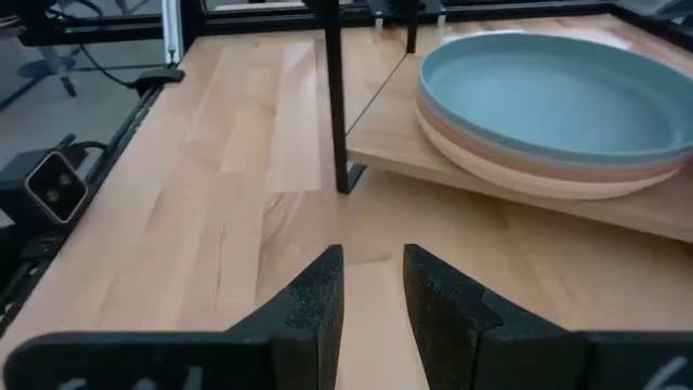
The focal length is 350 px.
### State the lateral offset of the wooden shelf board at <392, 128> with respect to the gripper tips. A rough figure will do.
27 mm to the right.

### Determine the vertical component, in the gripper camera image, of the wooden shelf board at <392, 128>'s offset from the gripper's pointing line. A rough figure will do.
10 mm up.

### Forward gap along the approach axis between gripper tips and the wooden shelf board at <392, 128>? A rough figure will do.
Roughly 179 mm.

